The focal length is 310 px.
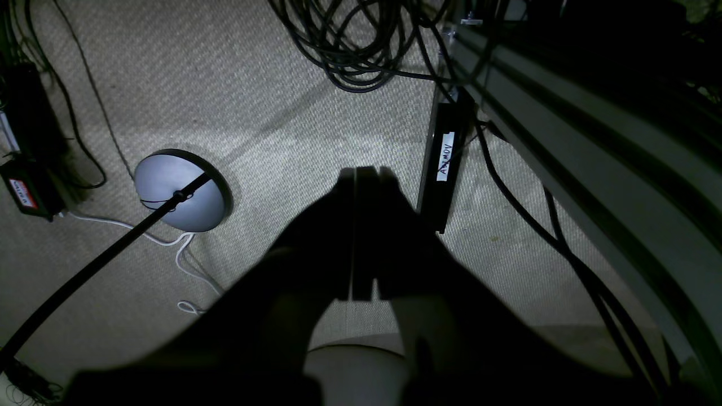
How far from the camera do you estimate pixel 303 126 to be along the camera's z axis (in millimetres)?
394

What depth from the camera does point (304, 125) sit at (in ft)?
1.293

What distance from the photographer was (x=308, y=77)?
36.0 centimetres

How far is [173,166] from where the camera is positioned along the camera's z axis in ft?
1.486

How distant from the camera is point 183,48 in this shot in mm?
363

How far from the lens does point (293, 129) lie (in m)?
0.399

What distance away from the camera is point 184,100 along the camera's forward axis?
401 millimetres

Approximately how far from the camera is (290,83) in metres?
0.366
